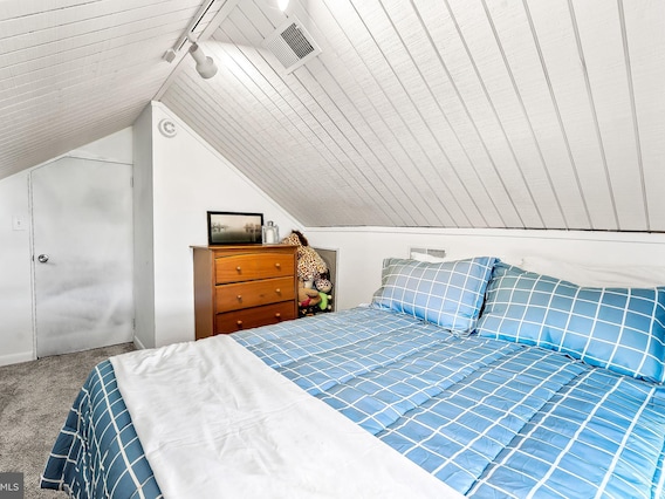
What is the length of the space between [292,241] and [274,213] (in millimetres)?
366

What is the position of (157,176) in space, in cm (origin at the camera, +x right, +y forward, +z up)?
(-147, 268, 61)

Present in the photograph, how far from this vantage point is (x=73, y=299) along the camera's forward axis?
292cm

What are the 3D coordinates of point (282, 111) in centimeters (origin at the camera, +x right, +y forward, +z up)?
(-34, 221, 93)

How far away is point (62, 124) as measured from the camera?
78.5 inches

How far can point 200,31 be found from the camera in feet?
5.48

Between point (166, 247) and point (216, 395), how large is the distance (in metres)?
2.06

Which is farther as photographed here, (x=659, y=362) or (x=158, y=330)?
(x=158, y=330)

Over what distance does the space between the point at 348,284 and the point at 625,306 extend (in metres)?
2.06

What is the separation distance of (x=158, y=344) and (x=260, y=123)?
6.58 feet

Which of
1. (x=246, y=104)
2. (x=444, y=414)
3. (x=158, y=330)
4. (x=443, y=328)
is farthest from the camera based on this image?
(x=158, y=330)

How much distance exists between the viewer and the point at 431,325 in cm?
184

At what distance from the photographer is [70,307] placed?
291cm

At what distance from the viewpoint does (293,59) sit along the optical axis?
1764 millimetres

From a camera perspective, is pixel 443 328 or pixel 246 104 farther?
pixel 246 104

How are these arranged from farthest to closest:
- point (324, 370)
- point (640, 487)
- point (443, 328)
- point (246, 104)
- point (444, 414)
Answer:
point (246, 104) > point (443, 328) > point (324, 370) > point (444, 414) > point (640, 487)

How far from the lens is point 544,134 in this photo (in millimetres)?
1542

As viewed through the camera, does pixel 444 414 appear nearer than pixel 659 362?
Yes

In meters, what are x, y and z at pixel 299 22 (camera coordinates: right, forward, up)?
(-0.16, 1.56, 1.08)

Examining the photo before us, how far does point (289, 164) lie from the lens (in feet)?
8.89

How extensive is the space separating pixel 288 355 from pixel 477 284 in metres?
1.12

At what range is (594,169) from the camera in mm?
1586

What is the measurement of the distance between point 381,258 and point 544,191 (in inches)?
52.7
